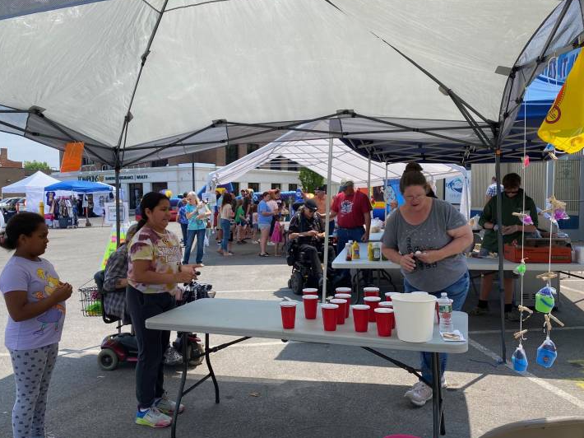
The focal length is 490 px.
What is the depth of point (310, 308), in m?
3.391
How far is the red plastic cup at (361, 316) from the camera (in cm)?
303.5
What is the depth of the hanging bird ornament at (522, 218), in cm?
371.0
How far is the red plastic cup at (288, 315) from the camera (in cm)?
317.2
